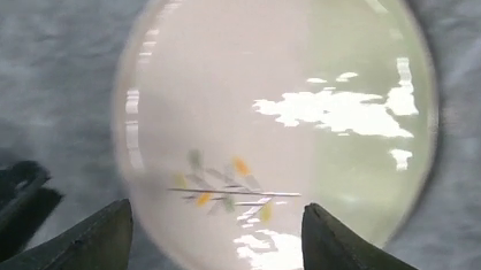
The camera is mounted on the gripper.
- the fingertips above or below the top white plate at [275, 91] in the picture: below
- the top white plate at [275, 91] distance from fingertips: 14 centimetres
